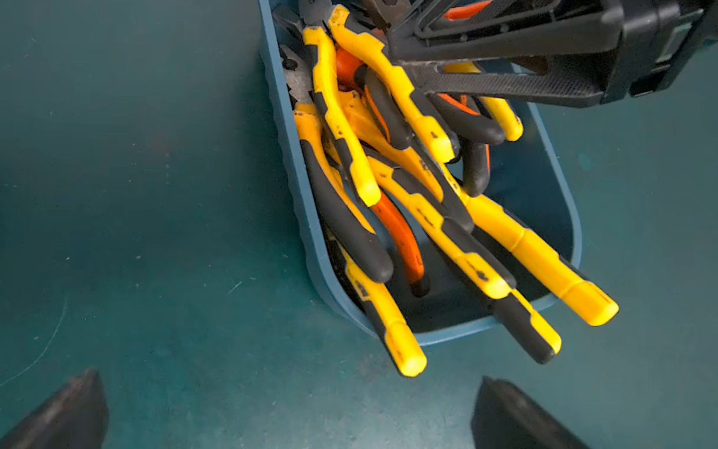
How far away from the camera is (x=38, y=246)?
19.9 cm

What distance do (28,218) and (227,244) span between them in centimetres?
11.4

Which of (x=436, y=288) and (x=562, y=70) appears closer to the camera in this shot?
(x=562, y=70)

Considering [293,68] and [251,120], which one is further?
[251,120]

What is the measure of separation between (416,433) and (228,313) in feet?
0.43

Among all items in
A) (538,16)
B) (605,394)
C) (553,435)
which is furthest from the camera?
(605,394)

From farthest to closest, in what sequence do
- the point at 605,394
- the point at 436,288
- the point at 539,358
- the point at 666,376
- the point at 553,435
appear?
the point at 666,376 → the point at 605,394 → the point at 436,288 → the point at 539,358 → the point at 553,435

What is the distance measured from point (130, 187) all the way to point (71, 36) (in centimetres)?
10.9

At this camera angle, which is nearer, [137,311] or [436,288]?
[137,311]

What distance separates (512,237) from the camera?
0.769 feet

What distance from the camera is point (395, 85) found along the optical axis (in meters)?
0.20

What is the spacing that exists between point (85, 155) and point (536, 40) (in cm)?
24.0

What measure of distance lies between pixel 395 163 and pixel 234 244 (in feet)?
0.36

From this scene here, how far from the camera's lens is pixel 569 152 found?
0.36 meters

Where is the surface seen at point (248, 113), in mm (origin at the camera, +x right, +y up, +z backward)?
(-77, 73, -263)

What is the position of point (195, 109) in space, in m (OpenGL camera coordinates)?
(-0.111, 0.073, -0.249)

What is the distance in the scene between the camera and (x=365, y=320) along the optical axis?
7.67 inches

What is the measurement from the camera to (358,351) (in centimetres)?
25.9

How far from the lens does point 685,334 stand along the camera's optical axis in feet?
1.18

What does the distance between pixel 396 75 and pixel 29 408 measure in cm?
24.5

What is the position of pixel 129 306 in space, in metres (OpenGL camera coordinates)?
(-0.130, -0.044, -0.212)

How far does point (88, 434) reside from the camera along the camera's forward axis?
0.09 metres

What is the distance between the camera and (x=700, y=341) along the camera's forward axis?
36.4 centimetres
